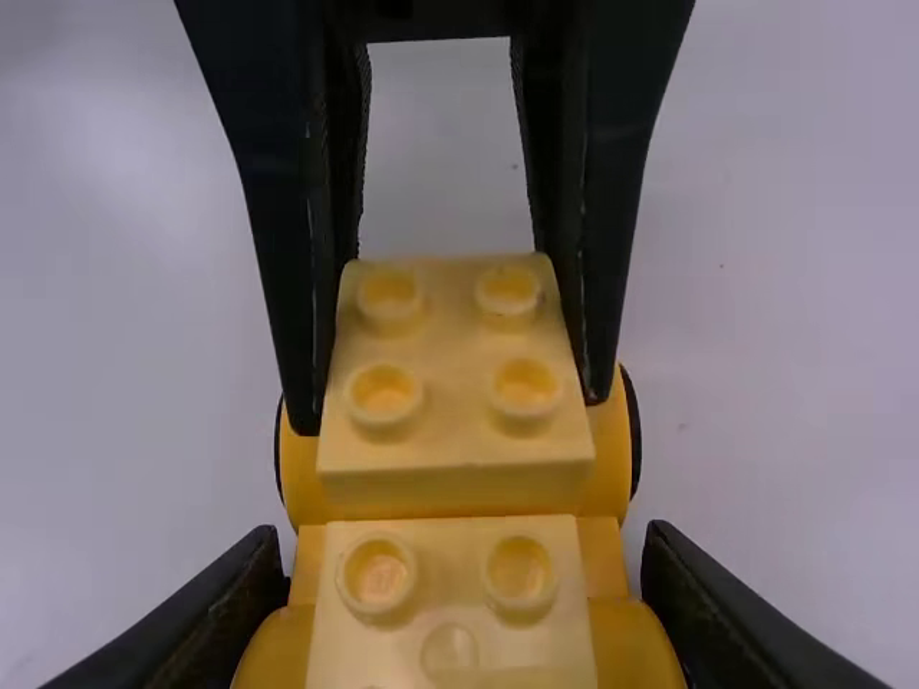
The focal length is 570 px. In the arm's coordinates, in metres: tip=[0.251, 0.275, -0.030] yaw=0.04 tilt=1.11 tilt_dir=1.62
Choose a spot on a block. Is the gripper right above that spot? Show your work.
Block: pixel (445, 603)
Where the gripper would land: (465, 557)
Error right in the picture ≈ -0.002 m
Error up in the picture ≈ -0.014 m
Picture right, in the arm's axes = (cos(yaw), sin(yaw)) = (cos(0.04), sin(0.04)) = (0.999, 0.040)
Picture up, in the arm's axes = (-sin(yaw), cos(yaw)) = (-0.040, 0.999)
Move = error right · picture right + error up · picture up = -0.002 · (0.999, 0.040) + (-0.014) · (-0.040, 0.999) = (-0.001, -0.014) m
Target = tip + move = (0.251, 0.275) + (-0.001, -0.014) = (0.250, 0.261) m
Distance to move = √((-0.001)² + (-0.014)²) = 0.014 m
Lined up (within 0.02 m)? 0.014 < 0.02, so yes
